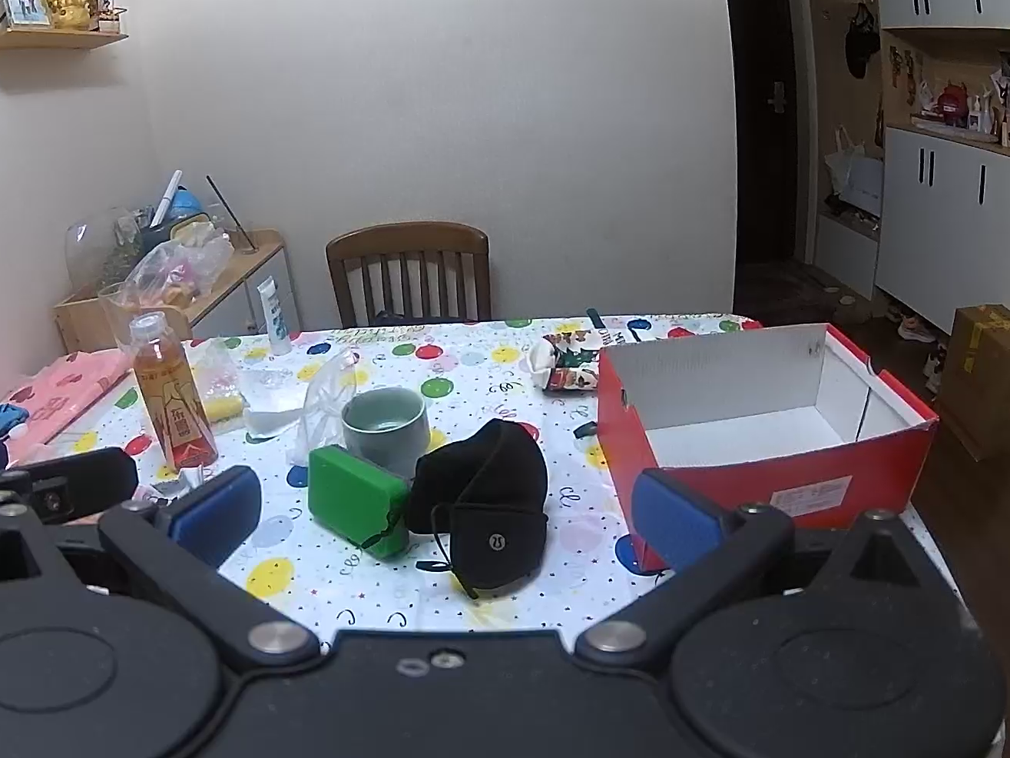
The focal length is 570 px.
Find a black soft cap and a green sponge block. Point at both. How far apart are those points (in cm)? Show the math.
Black soft cap: pixel (488, 503), depth ≈ 44.0 cm
Green sponge block: pixel (355, 498), depth ≈ 47.4 cm
Offset across the image ≈ 11.2 cm
Depth offset = 47.4 - 44.0 = 3.4 cm
Total distance = √(offset across the image² + depth offset²) = √(11.2² + 3.4²) = 11.7 cm
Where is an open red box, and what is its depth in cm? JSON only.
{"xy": [760, 421], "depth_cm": 57.4}
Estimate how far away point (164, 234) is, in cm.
123.1
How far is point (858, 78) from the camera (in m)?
2.340
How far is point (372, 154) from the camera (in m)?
1.457
